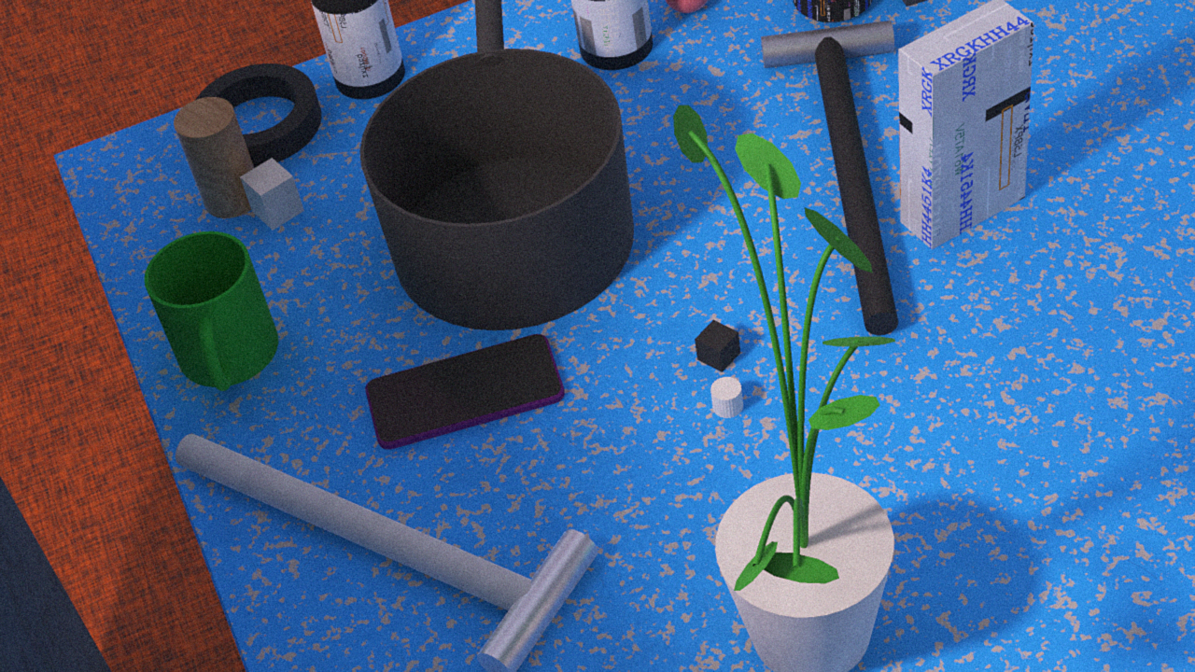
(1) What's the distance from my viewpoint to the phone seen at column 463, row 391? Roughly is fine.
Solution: ~1.4 m.
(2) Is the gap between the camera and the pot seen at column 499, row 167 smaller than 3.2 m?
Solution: Yes.
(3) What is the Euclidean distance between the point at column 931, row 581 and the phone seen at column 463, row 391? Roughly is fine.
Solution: ~0.4 m.
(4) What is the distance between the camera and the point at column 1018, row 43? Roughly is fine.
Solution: ~1.4 m.
